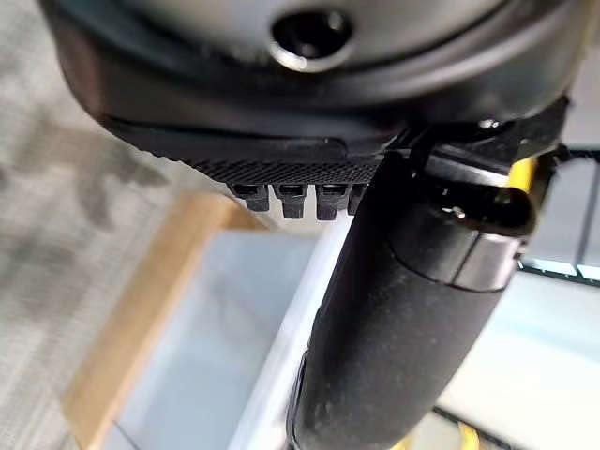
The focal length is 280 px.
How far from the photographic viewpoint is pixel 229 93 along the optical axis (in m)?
0.050

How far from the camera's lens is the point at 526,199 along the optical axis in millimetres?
71

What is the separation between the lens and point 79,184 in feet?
1.623

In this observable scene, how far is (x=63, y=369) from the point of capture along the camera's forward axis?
531mm

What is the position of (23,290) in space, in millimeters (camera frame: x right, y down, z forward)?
(-488, 90, 468)

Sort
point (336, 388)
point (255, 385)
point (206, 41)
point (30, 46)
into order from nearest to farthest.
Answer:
point (206, 41)
point (336, 388)
point (255, 385)
point (30, 46)

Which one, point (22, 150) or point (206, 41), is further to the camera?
point (22, 150)

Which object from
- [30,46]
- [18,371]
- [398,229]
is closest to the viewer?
[398,229]

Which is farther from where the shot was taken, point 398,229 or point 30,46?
point 30,46

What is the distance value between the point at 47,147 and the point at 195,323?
37.3 cm

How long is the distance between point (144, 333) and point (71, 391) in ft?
0.632

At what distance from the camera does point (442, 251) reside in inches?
2.54

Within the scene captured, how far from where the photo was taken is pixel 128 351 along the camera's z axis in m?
0.540

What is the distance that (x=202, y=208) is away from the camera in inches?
24.09

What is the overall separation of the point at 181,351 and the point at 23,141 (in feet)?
1.347

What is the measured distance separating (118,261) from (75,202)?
5.13 inches

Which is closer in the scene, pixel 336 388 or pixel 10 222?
pixel 336 388

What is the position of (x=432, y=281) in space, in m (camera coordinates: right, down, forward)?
(0.028, 0.011, 0.068)

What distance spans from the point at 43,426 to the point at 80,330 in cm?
19.1

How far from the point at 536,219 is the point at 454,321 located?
31 mm

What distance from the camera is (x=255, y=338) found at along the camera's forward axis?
39.0 cm

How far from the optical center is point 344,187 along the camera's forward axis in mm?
145

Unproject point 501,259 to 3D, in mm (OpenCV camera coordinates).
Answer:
(42, 5, 65)
